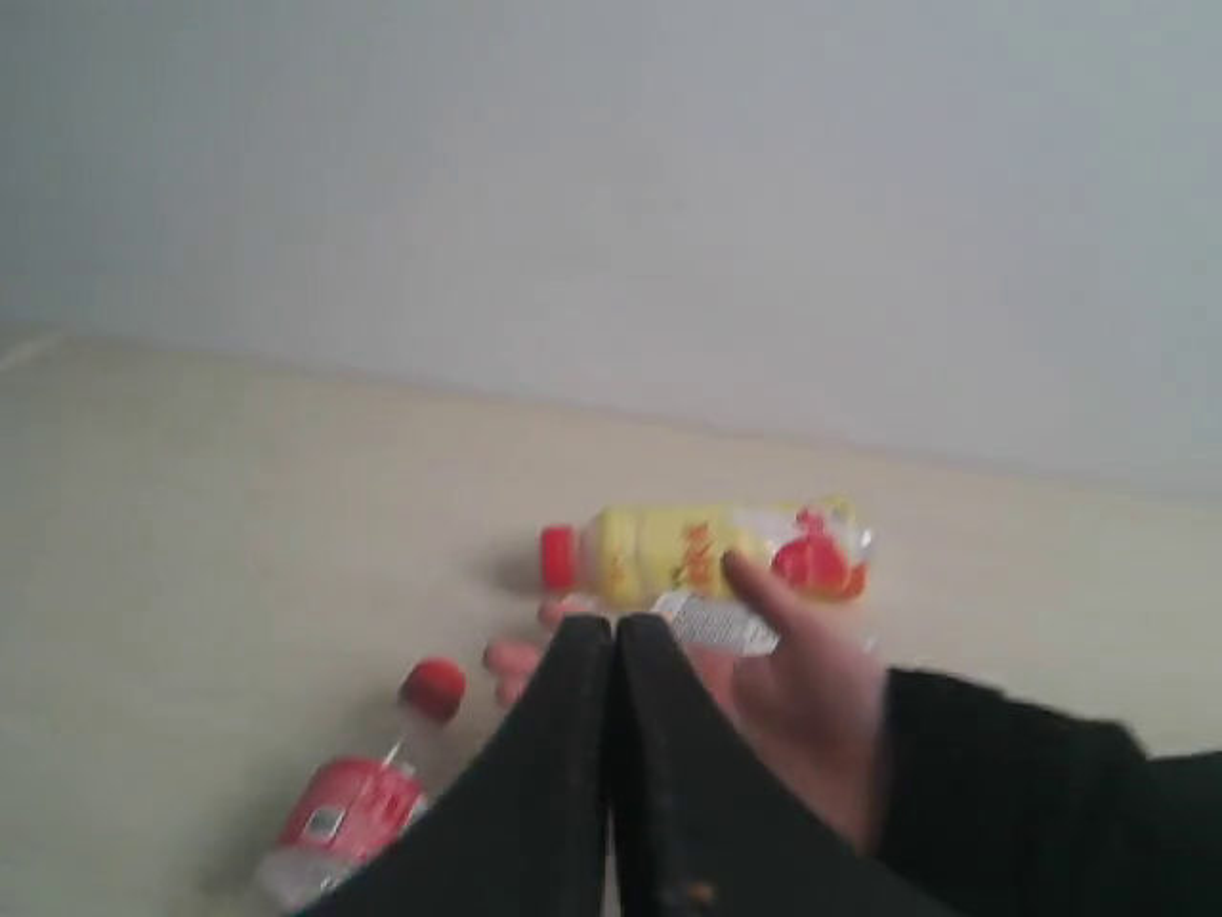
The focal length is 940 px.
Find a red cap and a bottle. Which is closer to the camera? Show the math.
Red cap: pixel (434, 686), depth: about 48.4 cm
Bottle: pixel (634, 554), depth: about 55.7 cm
Depths: 48.4 < 55.7
Closer to the camera: red cap
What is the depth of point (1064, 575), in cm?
60.2
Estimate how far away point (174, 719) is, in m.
0.53
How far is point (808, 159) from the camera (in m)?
0.65
